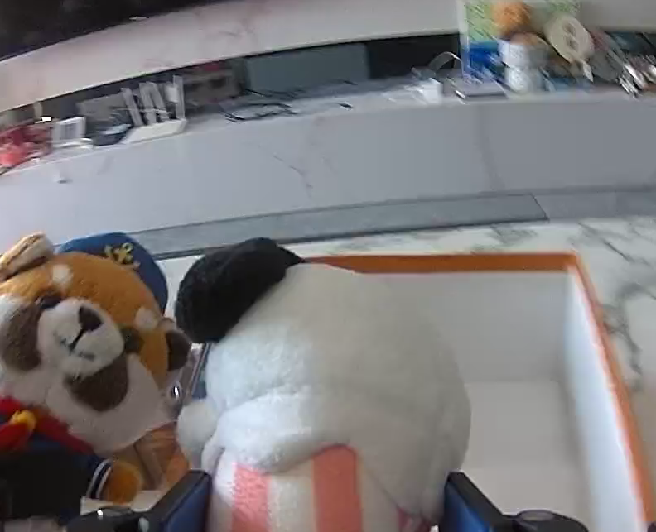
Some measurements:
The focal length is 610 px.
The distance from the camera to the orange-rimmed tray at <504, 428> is 42.5 cm.
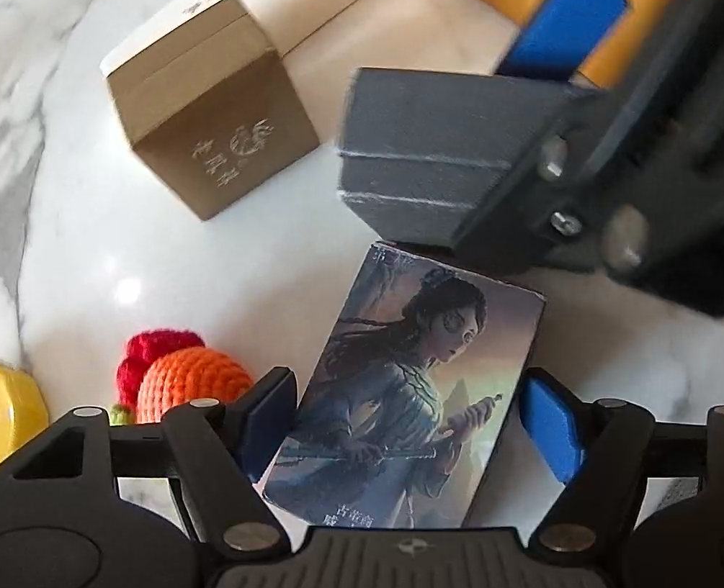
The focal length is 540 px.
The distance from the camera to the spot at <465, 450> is 13.7 cm.
